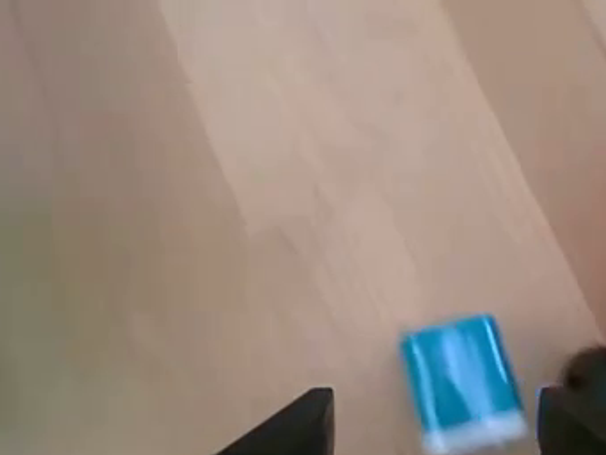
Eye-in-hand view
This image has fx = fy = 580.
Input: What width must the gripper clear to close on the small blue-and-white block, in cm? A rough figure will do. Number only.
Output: 3
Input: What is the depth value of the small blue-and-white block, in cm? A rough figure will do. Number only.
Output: 15
